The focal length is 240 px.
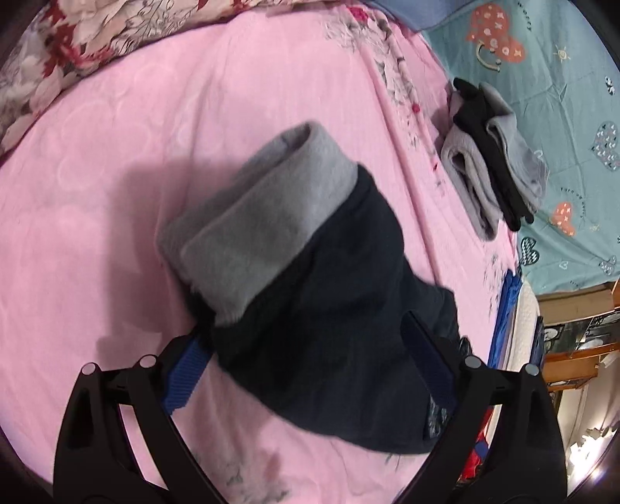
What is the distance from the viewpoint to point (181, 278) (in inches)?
3.89

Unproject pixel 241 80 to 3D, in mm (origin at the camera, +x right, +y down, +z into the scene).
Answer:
(-50, -120, 136)

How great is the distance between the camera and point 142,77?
0.299 ft

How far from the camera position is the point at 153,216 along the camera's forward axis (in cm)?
9.9

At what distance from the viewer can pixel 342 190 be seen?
4.24 inches

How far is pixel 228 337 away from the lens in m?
0.09

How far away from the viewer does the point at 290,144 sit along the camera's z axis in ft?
0.33

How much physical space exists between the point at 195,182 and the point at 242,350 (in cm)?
8.8

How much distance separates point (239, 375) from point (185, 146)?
0.12m

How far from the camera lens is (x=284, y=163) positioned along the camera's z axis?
9.3 centimetres

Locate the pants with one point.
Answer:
(329, 341)

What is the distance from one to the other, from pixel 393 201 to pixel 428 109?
0.767ft

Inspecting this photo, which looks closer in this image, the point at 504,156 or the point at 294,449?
the point at 294,449

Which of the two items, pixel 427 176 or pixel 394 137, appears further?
pixel 427 176

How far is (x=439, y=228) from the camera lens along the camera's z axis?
0.28m

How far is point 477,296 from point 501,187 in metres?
0.21

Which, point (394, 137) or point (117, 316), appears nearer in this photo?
point (117, 316)

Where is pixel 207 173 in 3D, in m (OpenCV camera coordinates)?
(-0.057, -0.041, 0.120)
